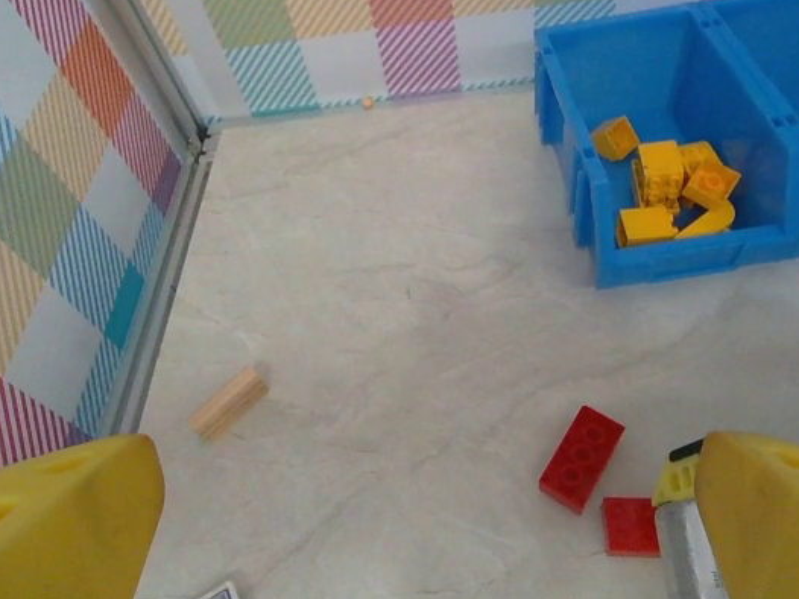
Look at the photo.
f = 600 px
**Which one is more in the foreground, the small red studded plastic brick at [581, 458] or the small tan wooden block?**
The small red studded plastic brick.

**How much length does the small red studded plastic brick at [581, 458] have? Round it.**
0.07 metres.

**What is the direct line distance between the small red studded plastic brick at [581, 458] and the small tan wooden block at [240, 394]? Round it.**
0.26 metres.

